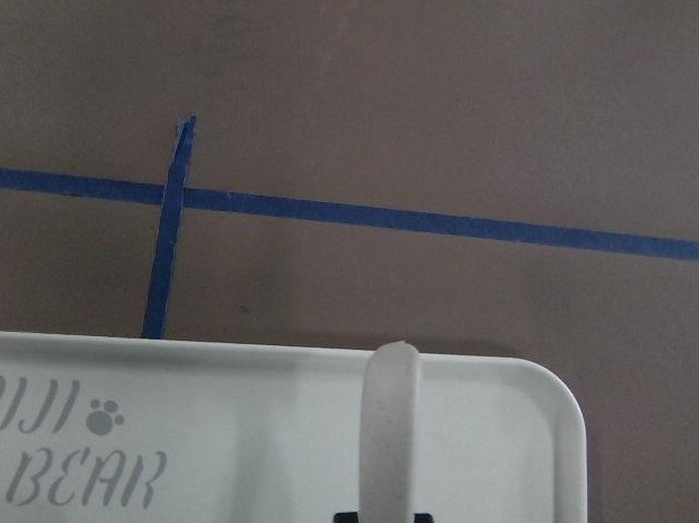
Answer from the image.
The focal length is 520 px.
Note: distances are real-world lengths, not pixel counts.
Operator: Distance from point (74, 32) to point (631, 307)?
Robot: In the real scene, point (631, 307) and point (74, 32) are separated by 30.8 cm, point to point.
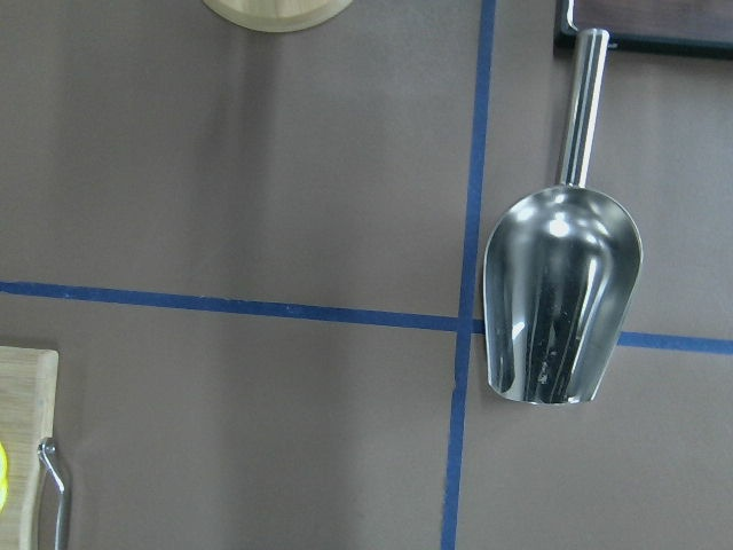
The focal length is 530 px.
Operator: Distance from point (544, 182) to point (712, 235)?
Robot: In the real scene, point (712, 235) and point (544, 182) are separated by 12.3 cm, point to point.
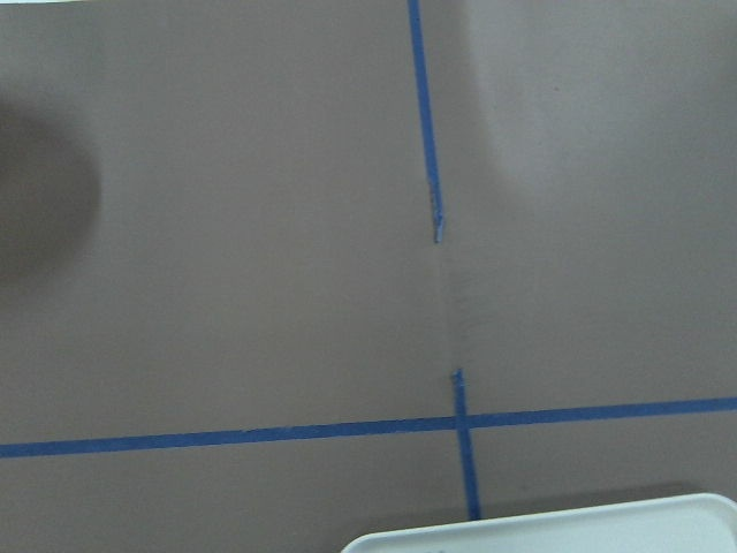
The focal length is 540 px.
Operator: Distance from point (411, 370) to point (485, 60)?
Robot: In the real scene, point (485, 60) and point (411, 370) are separated by 28.5 cm, point to point.
